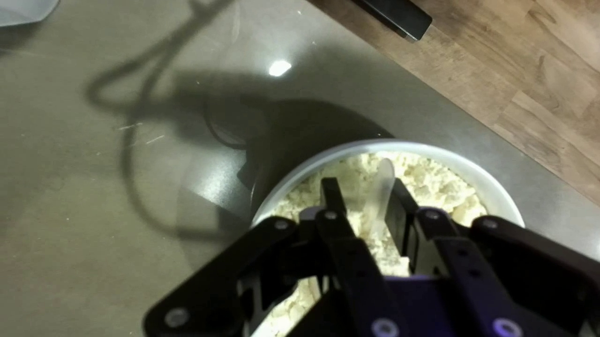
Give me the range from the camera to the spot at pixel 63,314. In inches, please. 9.8 in
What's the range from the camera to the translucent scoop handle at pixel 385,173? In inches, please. 7.2 in
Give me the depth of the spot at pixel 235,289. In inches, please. 3.6 in
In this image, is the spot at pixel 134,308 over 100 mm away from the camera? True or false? true
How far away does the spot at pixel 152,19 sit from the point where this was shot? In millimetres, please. 213 mm
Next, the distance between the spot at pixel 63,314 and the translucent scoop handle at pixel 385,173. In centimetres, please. 24.8 cm
